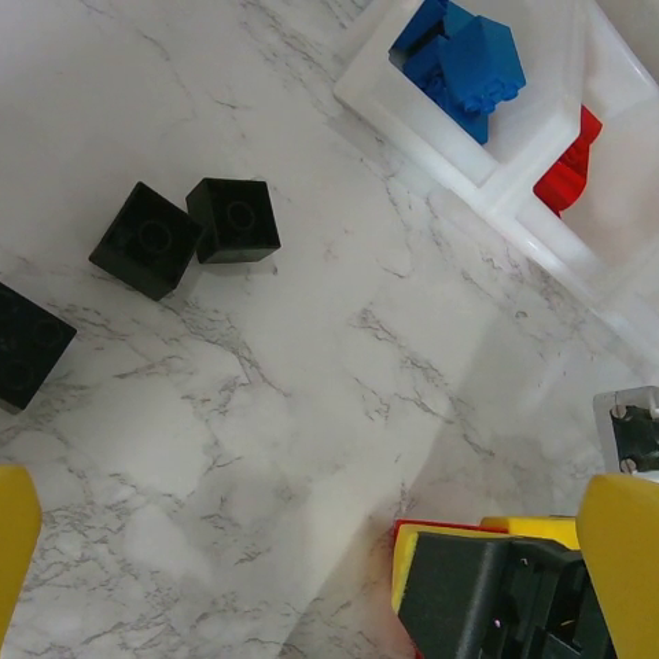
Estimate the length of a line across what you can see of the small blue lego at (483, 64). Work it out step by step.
True span ≈ 4.2 cm
Opposite edges: (444, 76), (517, 55)
Apparent span = √((517 - 444)² + (76 - 55)²) = 76 px
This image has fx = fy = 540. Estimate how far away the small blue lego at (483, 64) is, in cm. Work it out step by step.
Distance from the camera = focal length · true span / apparent span = 540 · 4.2 / 76 = 29.8 cm
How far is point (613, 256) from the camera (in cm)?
37.2
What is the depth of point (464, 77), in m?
0.313
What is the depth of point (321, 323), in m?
0.271
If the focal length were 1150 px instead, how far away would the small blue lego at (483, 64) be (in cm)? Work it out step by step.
Distance from the camera = focal length · true span / apparent span = 1150 · 4.2 / 76 = 63.6 cm
